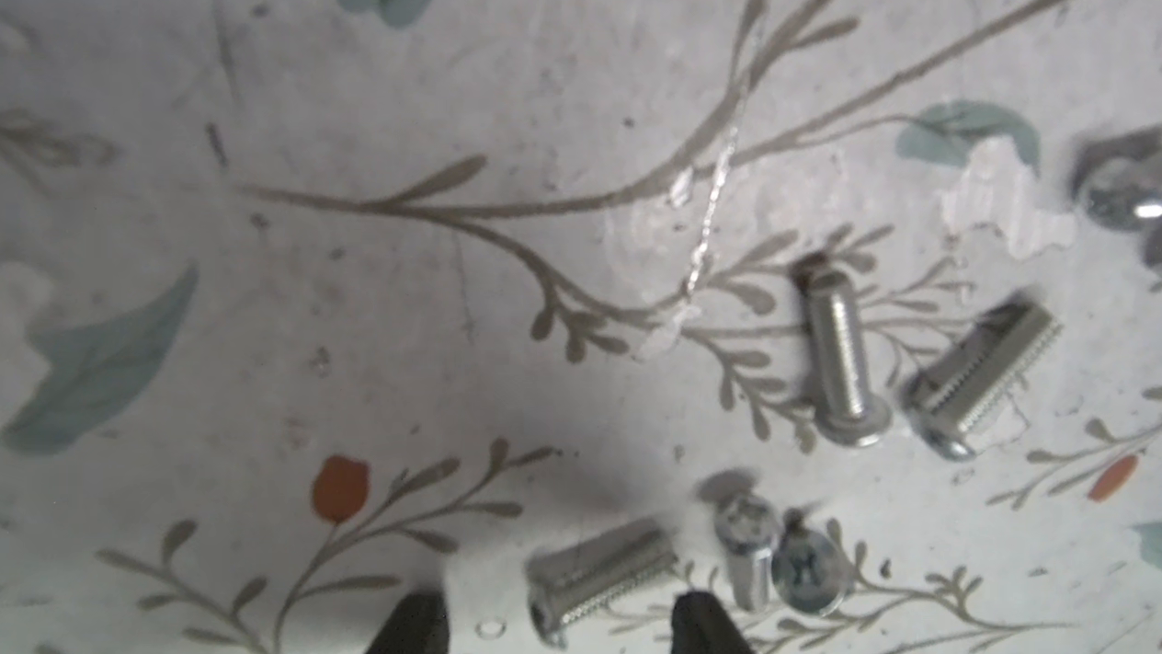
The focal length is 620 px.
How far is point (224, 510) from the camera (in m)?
0.082
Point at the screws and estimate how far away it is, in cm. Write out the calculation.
Location: (604, 576)
Opposite edges: (530, 612), (660, 525)
Size in pixels = sqrt((660 - 530)^2 + (612 - 525)^2) = 156 px
Real size: about 2.4 cm
Depth = focal length * real size / size in pixels = 620 * 2.4 / 156 = 9.5 cm
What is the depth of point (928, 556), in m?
0.115
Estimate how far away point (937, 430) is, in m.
0.096
